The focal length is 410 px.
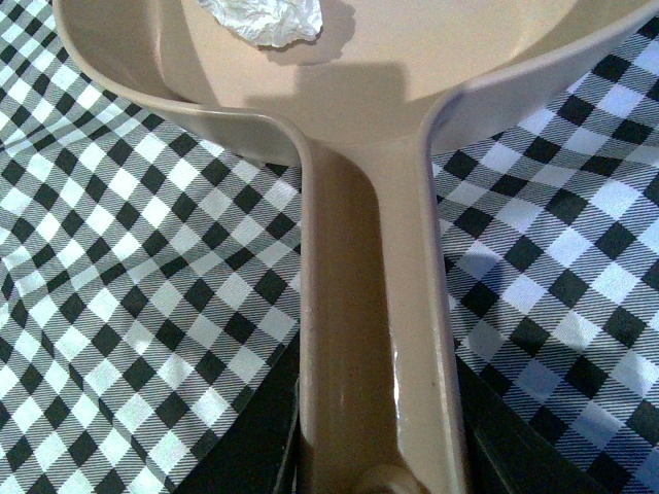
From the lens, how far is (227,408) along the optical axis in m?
0.150

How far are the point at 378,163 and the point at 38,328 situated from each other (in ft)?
0.550

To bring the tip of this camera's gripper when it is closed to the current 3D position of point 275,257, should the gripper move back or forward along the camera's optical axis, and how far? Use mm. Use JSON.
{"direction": "forward", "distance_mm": 58}

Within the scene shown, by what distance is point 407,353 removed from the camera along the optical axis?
81 mm

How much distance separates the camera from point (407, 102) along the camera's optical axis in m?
0.153

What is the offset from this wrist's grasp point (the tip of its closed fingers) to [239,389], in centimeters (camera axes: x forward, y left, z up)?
(4.9, 4.2, -2.9)

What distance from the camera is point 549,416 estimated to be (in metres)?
0.129

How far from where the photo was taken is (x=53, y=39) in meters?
0.228

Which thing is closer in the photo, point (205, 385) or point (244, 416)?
point (244, 416)

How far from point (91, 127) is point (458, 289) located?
0.611 ft

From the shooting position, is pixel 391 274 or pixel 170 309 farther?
pixel 170 309

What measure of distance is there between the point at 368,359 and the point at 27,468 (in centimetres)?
16.4

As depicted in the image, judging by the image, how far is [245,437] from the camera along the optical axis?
65 mm

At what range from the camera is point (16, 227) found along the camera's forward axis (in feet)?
0.642

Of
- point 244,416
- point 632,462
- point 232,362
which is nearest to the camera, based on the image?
point 244,416

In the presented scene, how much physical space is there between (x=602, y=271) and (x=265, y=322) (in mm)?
117

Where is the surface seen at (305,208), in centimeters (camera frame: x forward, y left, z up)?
(8.8, 0.5, 0.9)

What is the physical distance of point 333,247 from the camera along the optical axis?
0.293 ft

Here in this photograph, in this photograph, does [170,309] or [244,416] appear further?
[170,309]

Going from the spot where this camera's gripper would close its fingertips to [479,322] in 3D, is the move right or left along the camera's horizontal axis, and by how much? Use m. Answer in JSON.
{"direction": "right", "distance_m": 0.042}

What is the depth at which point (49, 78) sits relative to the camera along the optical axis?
22.0 centimetres

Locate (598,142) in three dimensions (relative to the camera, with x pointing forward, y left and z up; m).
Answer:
(0.144, -0.095, 0.039)

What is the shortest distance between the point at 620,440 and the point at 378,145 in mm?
114

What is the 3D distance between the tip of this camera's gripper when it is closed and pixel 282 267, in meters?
0.064

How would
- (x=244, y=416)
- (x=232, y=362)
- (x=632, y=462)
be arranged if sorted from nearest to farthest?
(x=244, y=416) < (x=632, y=462) < (x=232, y=362)

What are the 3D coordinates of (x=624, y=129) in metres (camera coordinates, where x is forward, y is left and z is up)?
(0.143, -0.104, 0.043)

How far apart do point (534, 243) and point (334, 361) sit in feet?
0.305
